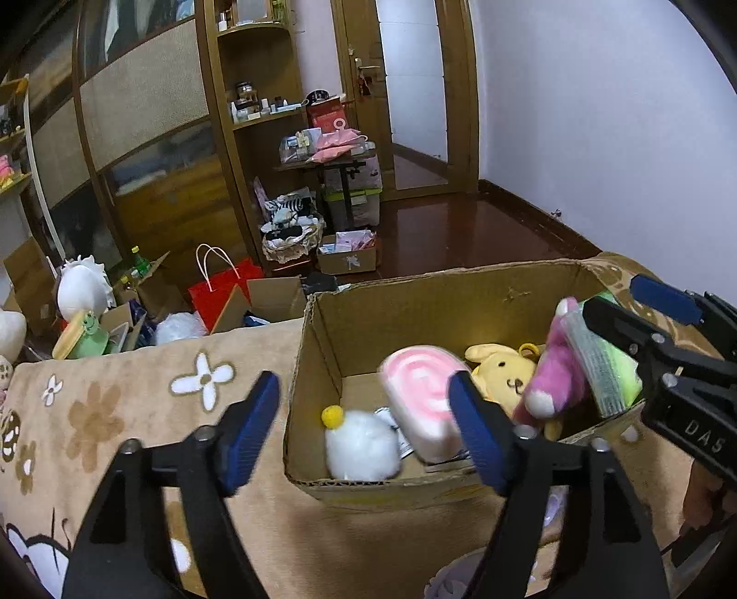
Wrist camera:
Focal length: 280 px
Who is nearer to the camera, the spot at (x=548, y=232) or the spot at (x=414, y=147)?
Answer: The nearer one is the spot at (x=548, y=232).
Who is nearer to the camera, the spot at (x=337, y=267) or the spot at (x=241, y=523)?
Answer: The nearer one is the spot at (x=241, y=523).
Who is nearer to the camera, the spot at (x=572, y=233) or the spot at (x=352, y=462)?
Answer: The nearer one is the spot at (x=352, y=462).
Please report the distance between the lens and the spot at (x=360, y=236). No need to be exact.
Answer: I'd say 119 cm.
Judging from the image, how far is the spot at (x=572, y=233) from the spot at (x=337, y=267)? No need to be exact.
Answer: Approximately 122 cm.
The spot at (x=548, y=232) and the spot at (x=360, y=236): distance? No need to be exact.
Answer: That's roughly 109 cm.
